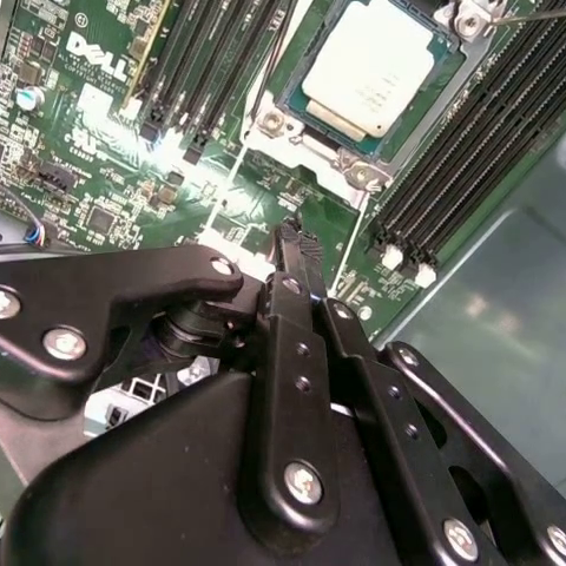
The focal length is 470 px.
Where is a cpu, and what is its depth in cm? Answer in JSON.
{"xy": [374, 65], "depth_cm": 18.5}
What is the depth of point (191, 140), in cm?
19.7
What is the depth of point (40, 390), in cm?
6.5
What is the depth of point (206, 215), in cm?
23.1
